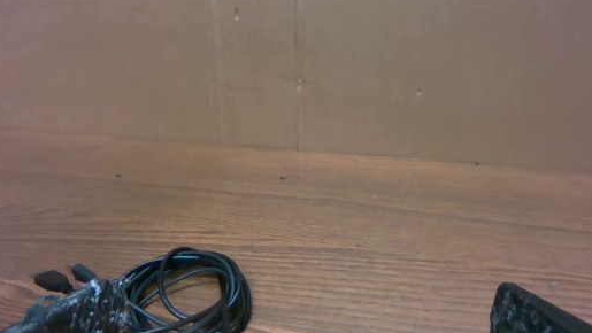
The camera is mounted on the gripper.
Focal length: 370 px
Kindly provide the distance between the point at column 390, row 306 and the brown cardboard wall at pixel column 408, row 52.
Best guess: 38 centimetres.

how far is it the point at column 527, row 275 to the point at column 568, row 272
They're about 4 centimetres apart.

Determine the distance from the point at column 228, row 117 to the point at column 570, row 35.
Just about 54 centimetres.

